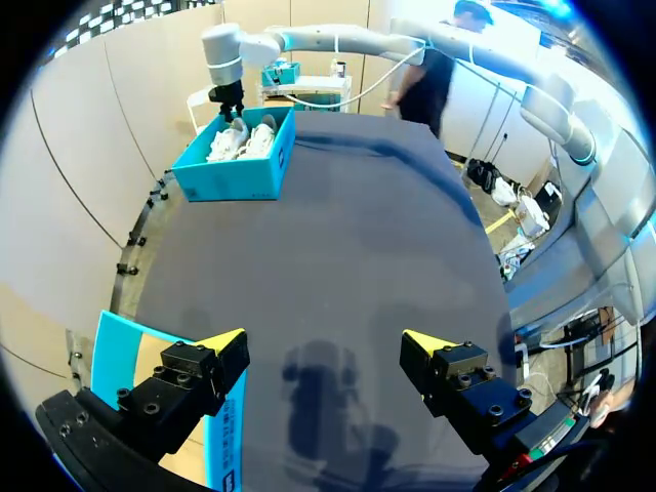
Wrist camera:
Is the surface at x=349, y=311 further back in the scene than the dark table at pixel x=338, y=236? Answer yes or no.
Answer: no
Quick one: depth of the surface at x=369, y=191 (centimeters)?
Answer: approx. 60.7cm
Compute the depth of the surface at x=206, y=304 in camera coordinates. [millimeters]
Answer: approx. 413mm
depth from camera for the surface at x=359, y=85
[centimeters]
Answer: approx. 171.7cm
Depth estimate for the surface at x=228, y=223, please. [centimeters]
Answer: approx. 53.1cm
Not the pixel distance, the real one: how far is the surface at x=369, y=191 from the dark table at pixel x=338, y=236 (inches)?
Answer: approx. 7.5in
